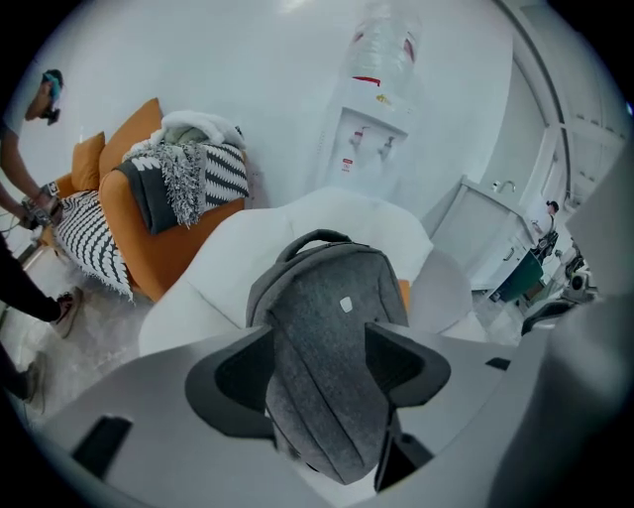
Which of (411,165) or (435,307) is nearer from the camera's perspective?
(435,307)

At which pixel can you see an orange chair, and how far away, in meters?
(188, 238), 0.303 meters

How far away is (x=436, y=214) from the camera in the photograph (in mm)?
911

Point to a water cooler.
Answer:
(372, 149)

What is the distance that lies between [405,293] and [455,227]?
91.2cm

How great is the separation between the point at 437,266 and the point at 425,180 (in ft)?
2.209

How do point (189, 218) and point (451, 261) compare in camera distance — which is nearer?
point (189, 218)

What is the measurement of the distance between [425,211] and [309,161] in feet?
2.757

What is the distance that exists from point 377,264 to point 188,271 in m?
0.338

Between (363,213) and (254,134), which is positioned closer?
(363,213)

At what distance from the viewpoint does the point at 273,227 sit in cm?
31.5

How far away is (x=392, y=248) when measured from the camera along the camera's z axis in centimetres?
39.0

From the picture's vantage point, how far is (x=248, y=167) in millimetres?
666

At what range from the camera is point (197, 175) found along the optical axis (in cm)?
27.9

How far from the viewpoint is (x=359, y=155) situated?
0.442 metres

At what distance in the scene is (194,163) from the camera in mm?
269

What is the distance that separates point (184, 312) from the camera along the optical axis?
0.597 ft

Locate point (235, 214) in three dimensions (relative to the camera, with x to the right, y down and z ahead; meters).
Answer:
(-0.172, -0.078, 0.283)

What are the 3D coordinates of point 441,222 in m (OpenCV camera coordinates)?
(0.933, -0.225, 0.936)
